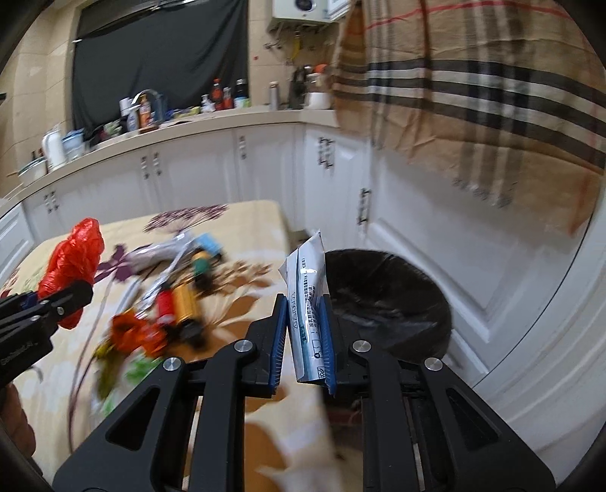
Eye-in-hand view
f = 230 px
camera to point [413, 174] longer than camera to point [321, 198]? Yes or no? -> No.
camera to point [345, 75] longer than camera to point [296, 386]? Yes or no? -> Yes.
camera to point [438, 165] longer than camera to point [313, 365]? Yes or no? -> Yes.
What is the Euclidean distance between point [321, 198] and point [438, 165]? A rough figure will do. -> 29 in.
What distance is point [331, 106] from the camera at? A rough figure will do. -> 46 in.
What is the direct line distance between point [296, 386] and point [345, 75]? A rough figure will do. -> 25 in.
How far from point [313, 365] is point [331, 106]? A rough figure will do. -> 55 in.
